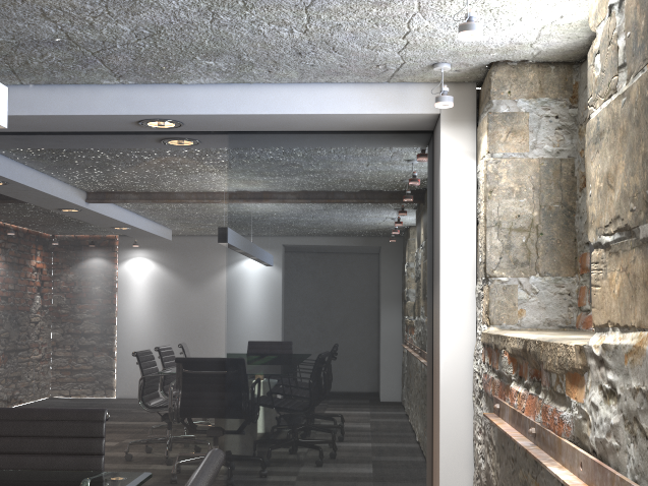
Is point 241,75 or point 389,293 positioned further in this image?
point 389,293

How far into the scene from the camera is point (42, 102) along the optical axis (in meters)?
4.07

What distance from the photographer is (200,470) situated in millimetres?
1681

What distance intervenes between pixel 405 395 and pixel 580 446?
2297 mm

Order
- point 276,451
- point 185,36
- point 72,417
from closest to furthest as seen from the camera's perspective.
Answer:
point 72,417 < point 185,36 < point 276,451

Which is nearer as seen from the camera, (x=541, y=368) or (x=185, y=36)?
(x=541, y=368)

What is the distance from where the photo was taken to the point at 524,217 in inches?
142

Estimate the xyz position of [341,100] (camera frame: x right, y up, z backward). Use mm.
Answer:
(76, 628, -4005)

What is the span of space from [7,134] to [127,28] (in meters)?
1.50

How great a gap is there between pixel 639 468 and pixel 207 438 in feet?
9.94

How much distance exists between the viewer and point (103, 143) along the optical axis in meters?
4.46

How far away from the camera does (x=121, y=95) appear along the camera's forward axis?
13.3 ft

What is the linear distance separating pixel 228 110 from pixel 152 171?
0.63m

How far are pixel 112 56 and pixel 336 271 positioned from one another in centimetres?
145

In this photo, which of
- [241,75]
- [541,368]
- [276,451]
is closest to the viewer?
[541,368]

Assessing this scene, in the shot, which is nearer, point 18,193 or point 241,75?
point 241,75

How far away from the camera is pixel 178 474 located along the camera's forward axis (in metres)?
4.31

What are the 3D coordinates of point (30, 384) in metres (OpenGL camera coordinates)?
(-1.44, -0.69, -4.38)

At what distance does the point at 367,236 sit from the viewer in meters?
4.33

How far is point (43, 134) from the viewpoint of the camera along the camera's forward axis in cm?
447

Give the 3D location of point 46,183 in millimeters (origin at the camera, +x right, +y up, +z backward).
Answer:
(-1369, 292, -4453)

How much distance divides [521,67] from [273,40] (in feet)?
3.34

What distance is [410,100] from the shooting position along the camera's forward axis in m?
3.99
